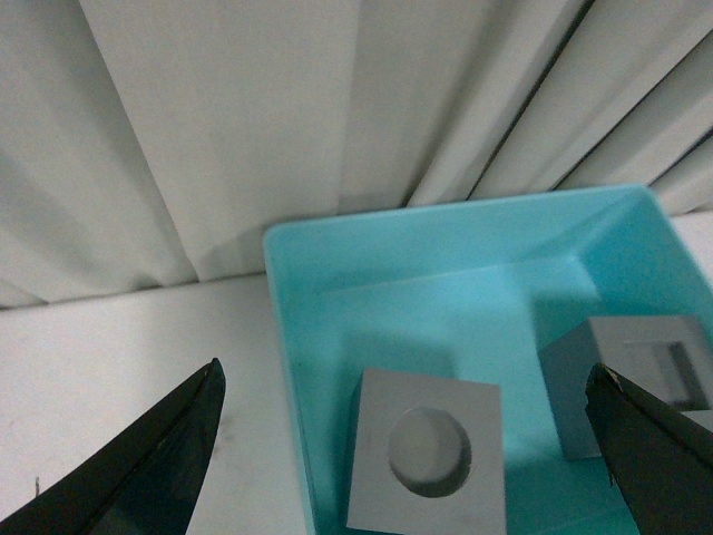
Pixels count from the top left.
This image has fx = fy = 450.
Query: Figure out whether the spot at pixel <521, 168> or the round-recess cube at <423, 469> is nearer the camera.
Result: the round-recess cube at <423, 469>
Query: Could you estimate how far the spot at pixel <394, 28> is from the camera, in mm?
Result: ~199 millimeters
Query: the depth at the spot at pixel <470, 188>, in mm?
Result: ~338 millimeters
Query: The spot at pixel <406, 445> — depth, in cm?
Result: ~26.8 centimeters
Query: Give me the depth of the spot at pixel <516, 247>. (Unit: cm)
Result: ~40.4 centimeters
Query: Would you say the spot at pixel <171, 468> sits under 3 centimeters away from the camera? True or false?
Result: false
